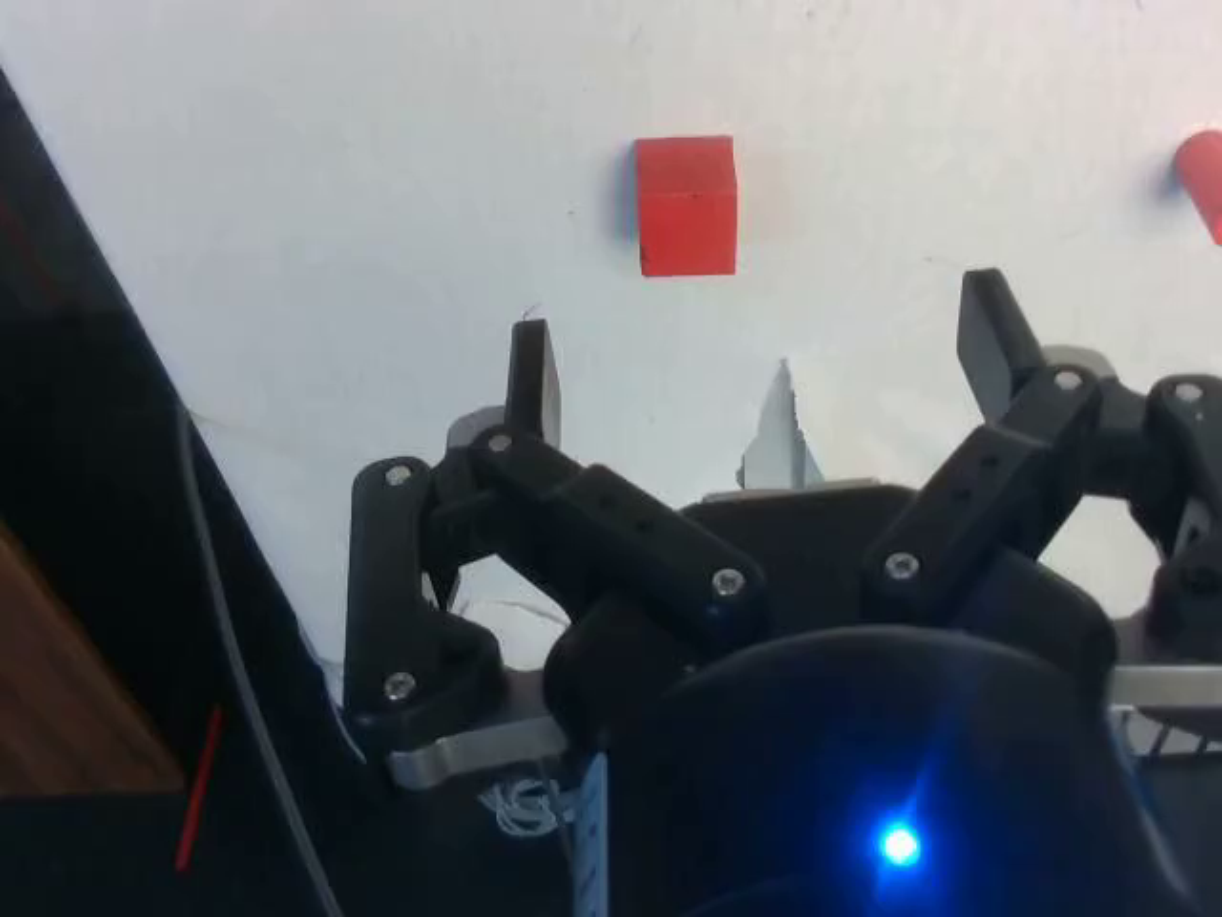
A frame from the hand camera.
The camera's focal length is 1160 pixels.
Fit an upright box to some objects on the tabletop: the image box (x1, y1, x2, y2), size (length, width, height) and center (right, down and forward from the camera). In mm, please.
1. red cube: [636, 136, 737, 277], [50, 47, 51], [37, -129, 588] mm

